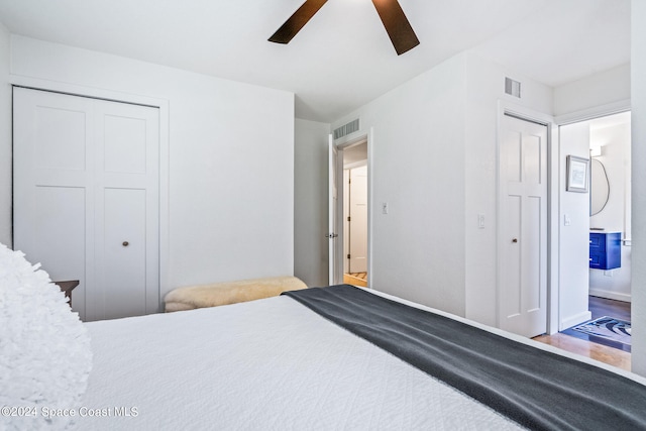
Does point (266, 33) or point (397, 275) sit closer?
point (266, 33)

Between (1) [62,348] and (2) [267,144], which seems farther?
(2) [267,144]

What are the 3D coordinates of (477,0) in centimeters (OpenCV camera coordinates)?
(89, -124, 177)

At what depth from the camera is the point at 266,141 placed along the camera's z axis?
300 cm

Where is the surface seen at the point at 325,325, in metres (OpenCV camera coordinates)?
(0.01, 0.48, 1.33)

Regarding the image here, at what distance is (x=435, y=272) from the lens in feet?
8.36

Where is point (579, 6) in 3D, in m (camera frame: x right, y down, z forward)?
(1.56, -1.26, 1.85)

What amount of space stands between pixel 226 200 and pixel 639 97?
275cm

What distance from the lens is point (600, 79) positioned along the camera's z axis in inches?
106

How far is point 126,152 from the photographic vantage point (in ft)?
8.13

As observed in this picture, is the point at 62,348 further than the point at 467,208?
No

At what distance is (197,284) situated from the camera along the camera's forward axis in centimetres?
268

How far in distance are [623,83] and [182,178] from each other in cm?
381

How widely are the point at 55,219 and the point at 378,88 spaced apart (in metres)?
2.93

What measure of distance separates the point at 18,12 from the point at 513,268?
159 inches

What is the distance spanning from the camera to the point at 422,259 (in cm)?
268

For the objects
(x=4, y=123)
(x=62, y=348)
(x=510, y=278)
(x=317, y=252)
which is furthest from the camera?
(x=317, y=252)

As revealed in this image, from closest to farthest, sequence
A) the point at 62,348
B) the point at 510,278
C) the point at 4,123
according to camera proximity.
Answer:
the point at 62,348, the point at 4,123, the point at 510,278

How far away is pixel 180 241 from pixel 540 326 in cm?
342

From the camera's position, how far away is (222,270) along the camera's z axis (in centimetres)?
279

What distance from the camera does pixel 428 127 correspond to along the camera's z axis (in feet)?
8.66

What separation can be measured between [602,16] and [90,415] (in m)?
3.15

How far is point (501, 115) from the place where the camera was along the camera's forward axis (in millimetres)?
2523
